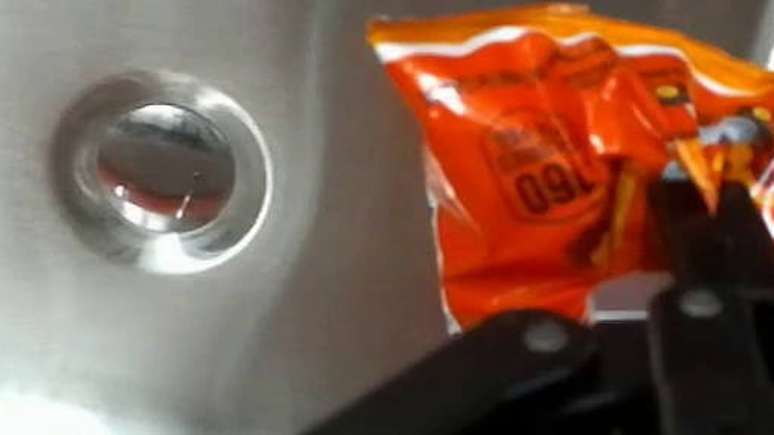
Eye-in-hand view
The real-world distance between the drain at 158,144 and the snack packet at 579,106 is approximately 8 inches.
The width of the drain at 158,144 is 3 inches.
The camera depth at the drain at 158,144 is 14 inches.
